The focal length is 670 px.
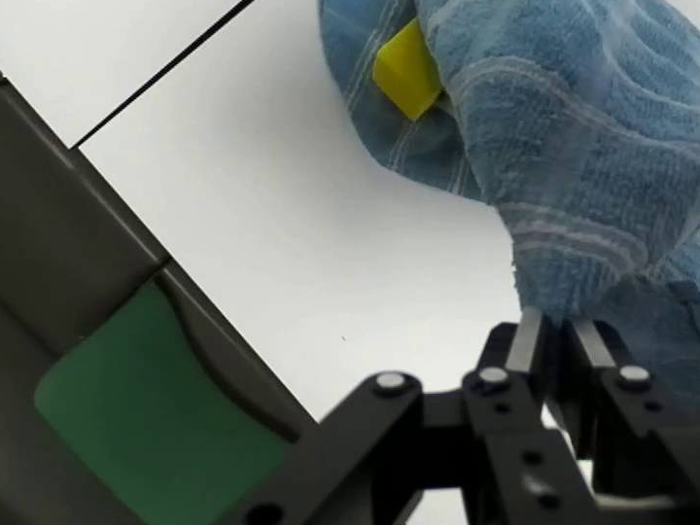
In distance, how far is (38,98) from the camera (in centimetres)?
72.0

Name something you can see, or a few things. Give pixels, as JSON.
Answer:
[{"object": "block", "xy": [405, 72]}, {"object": "light-blue towel", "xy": [579, 111]}]

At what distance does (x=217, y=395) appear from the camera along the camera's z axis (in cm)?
126.8

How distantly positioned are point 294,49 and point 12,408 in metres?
1.324

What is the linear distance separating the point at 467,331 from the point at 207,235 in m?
0.297

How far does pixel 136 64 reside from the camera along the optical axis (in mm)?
652

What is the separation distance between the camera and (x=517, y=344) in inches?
5.72

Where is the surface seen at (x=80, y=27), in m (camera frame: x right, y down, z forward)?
(-0.250, -0.220, 0.653)

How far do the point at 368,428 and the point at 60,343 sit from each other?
62.73 inches

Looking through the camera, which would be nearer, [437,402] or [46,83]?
[437,402]

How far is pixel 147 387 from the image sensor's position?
1148 millimetres

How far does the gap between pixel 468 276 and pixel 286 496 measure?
1.843ft

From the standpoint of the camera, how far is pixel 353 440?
0.110 metres

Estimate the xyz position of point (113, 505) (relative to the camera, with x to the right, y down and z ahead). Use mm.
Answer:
(-556, 577, 1642)

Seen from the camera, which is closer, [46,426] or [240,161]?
[240,161]

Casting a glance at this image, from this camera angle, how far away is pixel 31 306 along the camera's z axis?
151.7cm

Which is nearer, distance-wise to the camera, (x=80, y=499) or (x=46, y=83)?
(x=46, y=83)

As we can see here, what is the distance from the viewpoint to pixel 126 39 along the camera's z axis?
64.0 centimetres
